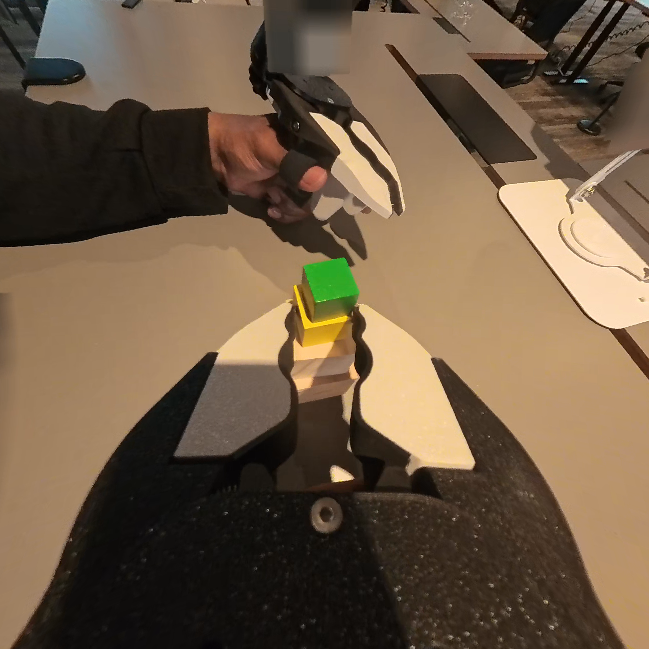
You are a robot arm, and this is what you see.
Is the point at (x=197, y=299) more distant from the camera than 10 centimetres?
yes
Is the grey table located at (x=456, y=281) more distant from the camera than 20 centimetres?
yes
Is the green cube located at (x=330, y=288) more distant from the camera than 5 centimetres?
yes
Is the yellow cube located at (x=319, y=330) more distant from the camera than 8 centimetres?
yes
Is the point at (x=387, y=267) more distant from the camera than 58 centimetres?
no
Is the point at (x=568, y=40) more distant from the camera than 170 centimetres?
yes
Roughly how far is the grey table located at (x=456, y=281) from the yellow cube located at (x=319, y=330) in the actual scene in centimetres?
22.7 centimetres
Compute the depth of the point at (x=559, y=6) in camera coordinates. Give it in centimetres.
195.4 centimetres
